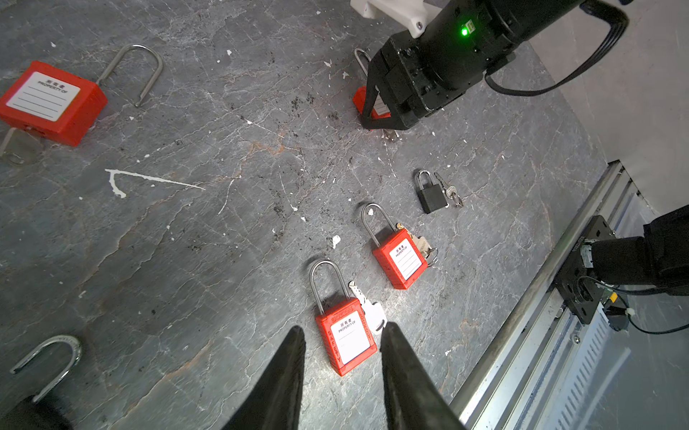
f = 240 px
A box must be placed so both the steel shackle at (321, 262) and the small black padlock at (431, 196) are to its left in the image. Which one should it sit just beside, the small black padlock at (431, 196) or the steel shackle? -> the small black padlock
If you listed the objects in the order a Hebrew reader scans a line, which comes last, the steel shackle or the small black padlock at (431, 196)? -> the steel shackle
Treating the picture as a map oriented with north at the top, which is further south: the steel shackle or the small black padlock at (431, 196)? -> the steel shackle
